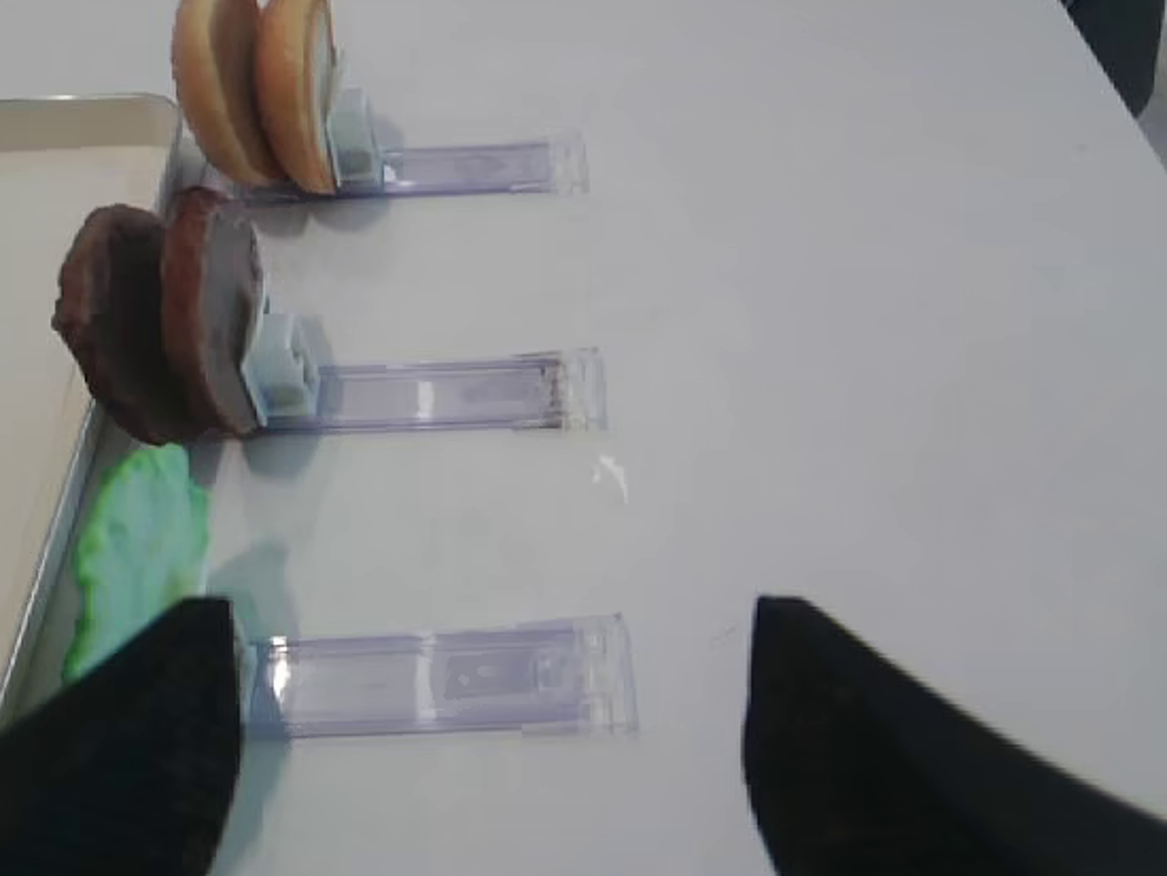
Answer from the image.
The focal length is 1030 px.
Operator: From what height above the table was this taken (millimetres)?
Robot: Approximately 324mm
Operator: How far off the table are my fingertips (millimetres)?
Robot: Approximately 212mm
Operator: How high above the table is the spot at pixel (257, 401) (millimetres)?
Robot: Approximately 21mm
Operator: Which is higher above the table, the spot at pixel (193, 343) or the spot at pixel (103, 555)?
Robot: The spot at pixel (103, 555)
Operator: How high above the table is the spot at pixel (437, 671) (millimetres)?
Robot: Approximately 0mm
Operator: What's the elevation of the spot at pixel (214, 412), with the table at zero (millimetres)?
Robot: Approximately 45mm
